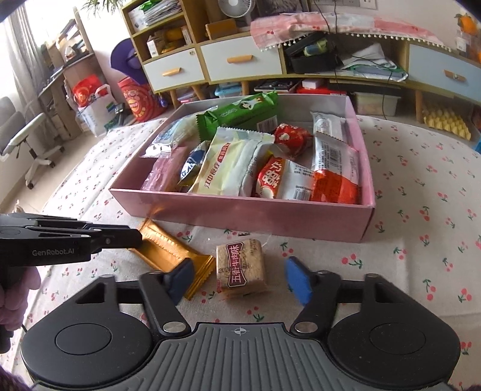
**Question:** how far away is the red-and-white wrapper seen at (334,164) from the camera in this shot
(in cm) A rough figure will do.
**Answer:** 17 cm from the camera.

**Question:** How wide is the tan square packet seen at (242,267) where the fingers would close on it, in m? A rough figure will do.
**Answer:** 0.03 m or so.

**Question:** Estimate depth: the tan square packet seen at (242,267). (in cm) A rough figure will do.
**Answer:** I'd estimate 15 cm.

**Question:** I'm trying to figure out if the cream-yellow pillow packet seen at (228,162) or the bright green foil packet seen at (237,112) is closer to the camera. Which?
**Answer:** Closer: the cream-yellow pillow packet

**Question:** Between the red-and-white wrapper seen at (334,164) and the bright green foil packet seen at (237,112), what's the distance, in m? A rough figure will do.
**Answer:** Roughly 0.13 m.

